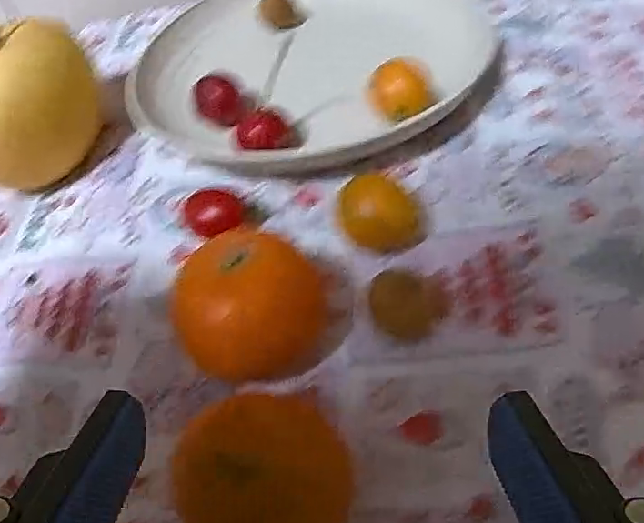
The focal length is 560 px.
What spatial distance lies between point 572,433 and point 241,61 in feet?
0.843

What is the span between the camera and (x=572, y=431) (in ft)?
0.512

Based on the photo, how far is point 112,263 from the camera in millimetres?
231

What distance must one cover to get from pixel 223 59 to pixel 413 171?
0.473ft

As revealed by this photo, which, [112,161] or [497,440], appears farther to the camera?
[112,161]

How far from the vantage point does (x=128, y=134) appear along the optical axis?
0.286 m

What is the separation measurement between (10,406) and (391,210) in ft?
0.553

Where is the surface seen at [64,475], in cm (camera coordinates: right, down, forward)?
(-4.4, 3.6, 8.3)

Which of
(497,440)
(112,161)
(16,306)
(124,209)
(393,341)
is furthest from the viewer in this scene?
(112,161)

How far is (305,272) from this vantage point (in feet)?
0.573

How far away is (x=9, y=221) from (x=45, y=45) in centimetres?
9.4

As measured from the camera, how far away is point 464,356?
181 millimetres

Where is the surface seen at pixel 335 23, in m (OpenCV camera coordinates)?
(0.008, -0.142, 0.311)

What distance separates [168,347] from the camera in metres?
0.203

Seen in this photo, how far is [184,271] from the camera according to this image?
177mm

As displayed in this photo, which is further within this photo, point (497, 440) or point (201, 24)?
point (201, 24)

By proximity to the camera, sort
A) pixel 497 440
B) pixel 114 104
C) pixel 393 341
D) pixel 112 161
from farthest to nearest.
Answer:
pixel 114 104
pixel 112 161
pixel 393 341
pixel 497 440

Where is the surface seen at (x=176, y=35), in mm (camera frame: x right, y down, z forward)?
(-88, -137, 312)

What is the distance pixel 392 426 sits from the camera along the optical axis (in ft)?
0.564

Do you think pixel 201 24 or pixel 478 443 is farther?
pixel 201 24

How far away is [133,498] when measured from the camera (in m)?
0.169

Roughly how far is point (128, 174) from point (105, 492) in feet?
0.664

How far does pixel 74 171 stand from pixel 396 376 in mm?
202
